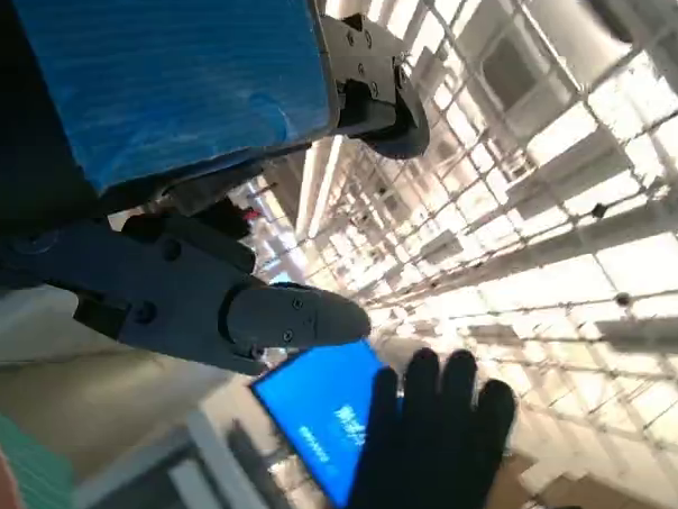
Can you tell how far the spot at pixel x=612, y=190 is from the camera? Reply in plain English.
From the look of it, the spot at pixel x=612, y=190 is 8.8 ft from the camera.
What's the depth of the spot at pixel x=492, y=19 in this frame? Reply in plain English.
The spot at pixel x=492, y=19 is at a depth of 9.2 ft.
Nearer to camera: the spot at pixel x=576, y=56, or the spot at pixel x=372, y=357? Reply in plain English.
Comparing the spot at pixel x=576, y=56 with the spot at pixel x=372, y=357, the nearer to the camera is the spot at pixel x=372, y=357.
Tell me: the spot at pixel x=438, y=157 or the spot at pixel x=651, y=41, which is nearer the camera? Reply in plain English.
Of the spot at pixel x=651, y=41 and the spot at pixel x=438, y=157, the one nearer the lens is the spot at pixel x=651, y=41.
I need the actual distance from the spot at pixel x=576, y=56 to the spot at pixel x=608, y=226, not the on-screen one. Reply in plain English.
Between the spot at pixel x=576, y=56 and the spot at pixel x=608, y=226, the distance is 3.6 ft.
